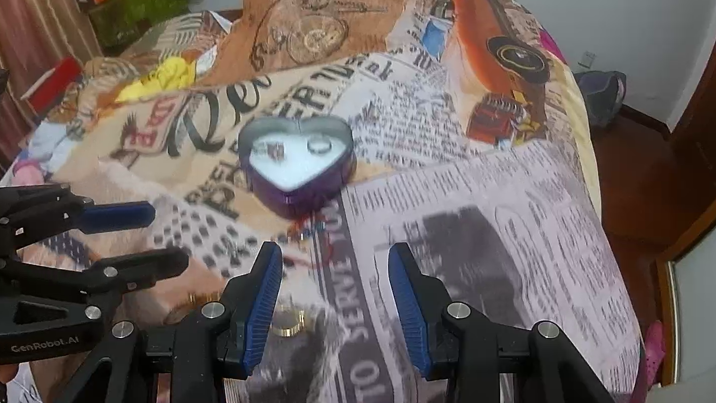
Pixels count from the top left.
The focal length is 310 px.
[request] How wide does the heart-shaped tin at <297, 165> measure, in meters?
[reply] around 0.095 m
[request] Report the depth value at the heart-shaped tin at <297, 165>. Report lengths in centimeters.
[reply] around 25.3 cm
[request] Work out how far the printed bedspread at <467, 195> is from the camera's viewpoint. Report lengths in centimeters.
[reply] around 25.0 cm
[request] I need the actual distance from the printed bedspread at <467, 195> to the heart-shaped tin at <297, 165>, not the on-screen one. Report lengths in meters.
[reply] around 0.147 m
